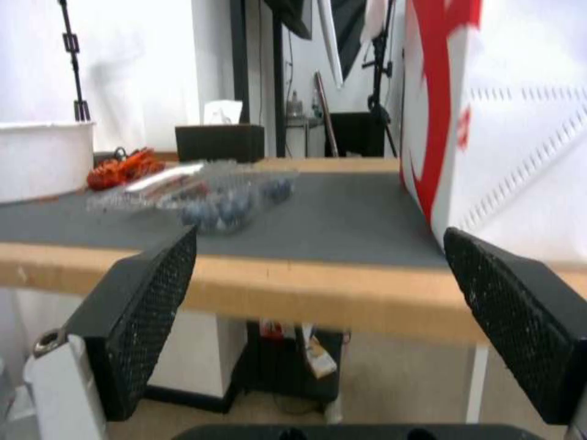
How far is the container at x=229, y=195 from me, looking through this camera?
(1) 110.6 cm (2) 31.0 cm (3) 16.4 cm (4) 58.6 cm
2
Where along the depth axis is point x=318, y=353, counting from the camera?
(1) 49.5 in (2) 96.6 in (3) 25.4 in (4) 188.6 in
1
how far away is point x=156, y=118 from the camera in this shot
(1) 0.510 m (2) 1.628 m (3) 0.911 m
3
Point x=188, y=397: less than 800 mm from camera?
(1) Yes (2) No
2
